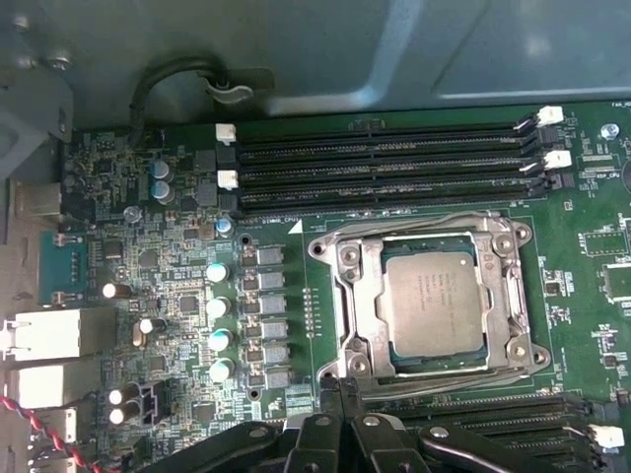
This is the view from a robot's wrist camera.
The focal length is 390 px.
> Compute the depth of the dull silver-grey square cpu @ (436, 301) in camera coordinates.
Around 16.6 centimeters
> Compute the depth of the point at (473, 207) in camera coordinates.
Around 18.0 centimeters
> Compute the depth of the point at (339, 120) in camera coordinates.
Around 18.3 centimeters
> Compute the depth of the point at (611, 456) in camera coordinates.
Around 15.1 centimeters
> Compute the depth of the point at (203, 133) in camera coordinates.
Around 18.1 centimeters
